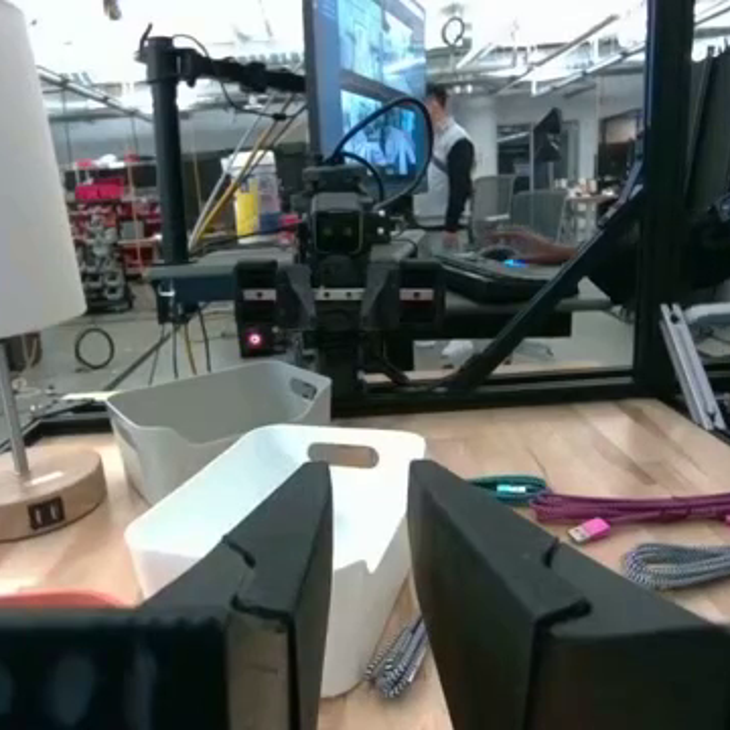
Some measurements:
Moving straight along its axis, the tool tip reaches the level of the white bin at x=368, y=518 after 28.2 cm.
